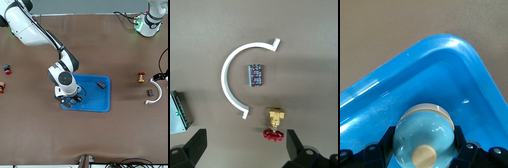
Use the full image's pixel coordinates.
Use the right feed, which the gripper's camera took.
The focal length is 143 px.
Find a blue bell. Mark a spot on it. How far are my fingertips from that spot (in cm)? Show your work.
Where the fingertips would meet: at (424, 132), depth ≈ 16.4 cm
Blue bell: at (424, 136), depth ≈ 11.7 cm
Ahead = object depth − fingertip depth = 11.7 − 16.4 = -4.7 cm
Right of the fingertips ≈ 0.3 cm
Down from the fingertips ≈ -1.3 cm
Total distance = √(ahead² + right² + down²) = √((-4.7)² + 0.3² + (-1.3)²) = 4.9 cm
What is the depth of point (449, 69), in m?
0.156
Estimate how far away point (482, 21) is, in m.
0.155
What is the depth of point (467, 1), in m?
0.154
